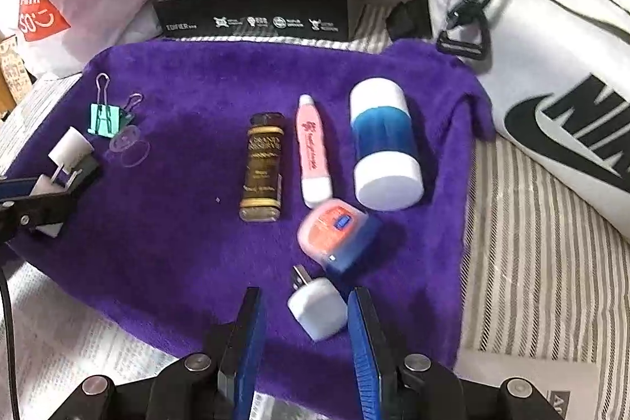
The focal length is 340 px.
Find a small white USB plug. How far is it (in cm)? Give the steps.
Location: (317, 305)
Opposite edges: (293, 315), (334, 287)
Size in pixels = sqrt((334 - 293)^2 + (315 - 287)^2) = 50 px
Actual size ≈ 2.3 cm
Distance from the camera = focal length * actual size / size in pixels = 340 * 2.3 / 50 = 15.6 cm
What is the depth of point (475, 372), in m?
0.141
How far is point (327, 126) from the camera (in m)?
0.226
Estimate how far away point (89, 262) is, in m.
0.194
